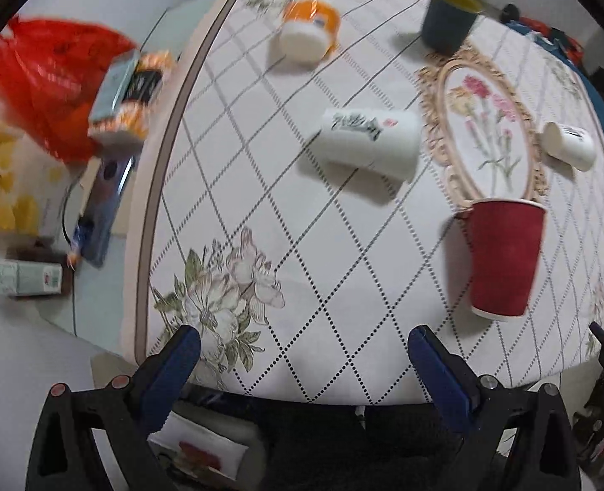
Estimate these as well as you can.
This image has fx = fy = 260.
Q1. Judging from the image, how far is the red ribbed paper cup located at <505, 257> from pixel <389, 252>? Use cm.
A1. 11.8 centimeters

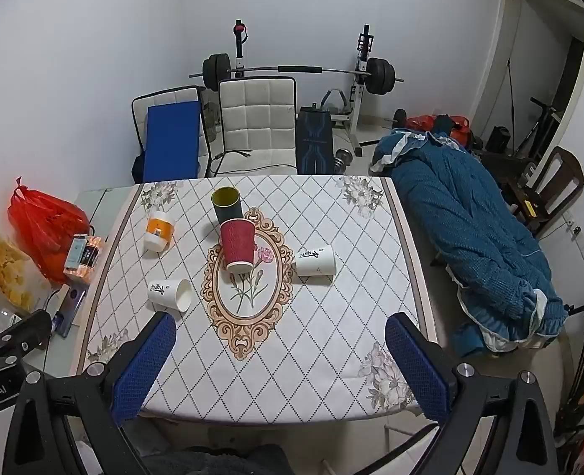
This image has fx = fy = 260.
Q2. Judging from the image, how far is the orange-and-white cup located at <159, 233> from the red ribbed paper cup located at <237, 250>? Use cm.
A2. 22.5 centimeters

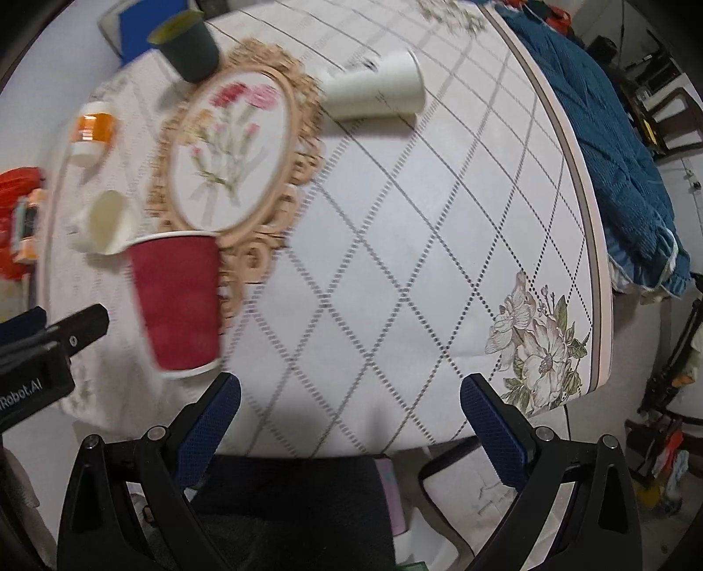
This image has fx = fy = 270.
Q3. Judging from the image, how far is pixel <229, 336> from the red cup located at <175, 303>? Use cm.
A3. 7.3 centimeters

